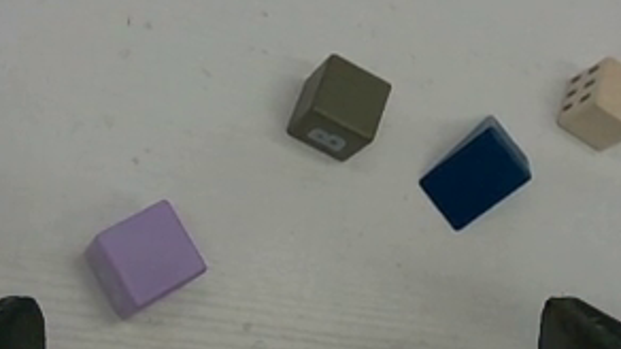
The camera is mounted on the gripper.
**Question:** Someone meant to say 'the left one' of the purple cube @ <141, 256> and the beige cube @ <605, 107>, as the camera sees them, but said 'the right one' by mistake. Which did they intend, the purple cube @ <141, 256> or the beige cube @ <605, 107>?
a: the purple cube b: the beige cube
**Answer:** a

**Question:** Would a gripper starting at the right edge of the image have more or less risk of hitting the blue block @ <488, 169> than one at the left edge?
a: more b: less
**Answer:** a

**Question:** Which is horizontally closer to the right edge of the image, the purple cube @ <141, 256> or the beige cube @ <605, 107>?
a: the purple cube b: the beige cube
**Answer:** b

